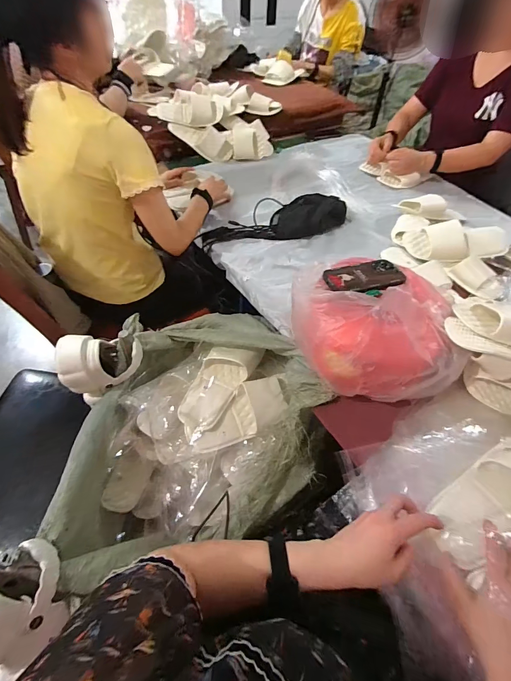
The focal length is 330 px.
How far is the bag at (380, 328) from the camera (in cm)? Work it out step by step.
Opposite edges: (302, 351), (466, 352)
True span ≈ 32.5 cm
Span in the image = √((466 - 302)² + (352 - 351)²) = 164 px
Distance from the camera = focal length · true span / span in the image = 330 · 32.5 / 164 = 65.4 cm
